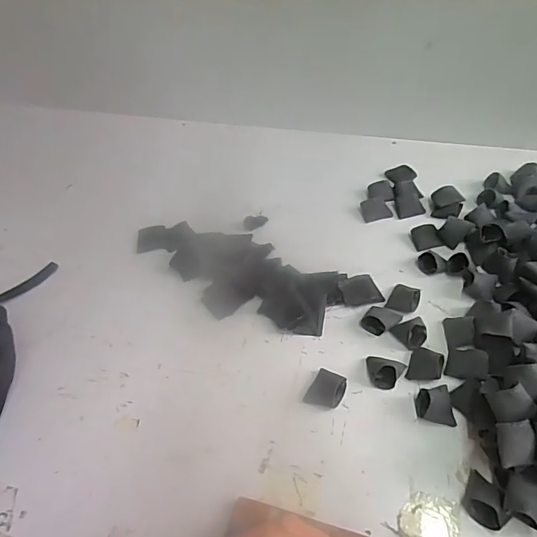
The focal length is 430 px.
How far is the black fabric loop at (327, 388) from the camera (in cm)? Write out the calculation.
Edges: (333, 372), (319, 406)
Real span: about 4.1 cm
Span in pixels = sqrt((333 - 319)^2 + (406 - 372)^2) = 37 px
Depth = focal length * real span / span in pixels = 430 * 4.1 / 37 = 47.6 cm
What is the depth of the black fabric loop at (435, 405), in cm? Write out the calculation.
Edges: (414, 405), (451, 405)
Real span: about 4.0 cm
Span in pixels = 451 - 414 = 37 px
Depth = focal length * real span / span in pixels = 430 * 4.0 / 37 = 46.5 cm
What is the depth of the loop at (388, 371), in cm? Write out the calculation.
Edges: (366, 367), (406, 367)
Real span: about 4.6 cm
Span in pixels = 406 - 366 = 40 px
Depth = focal length * real span / span in pixels = 430 * 4.6 / 40 = 49.4 cm
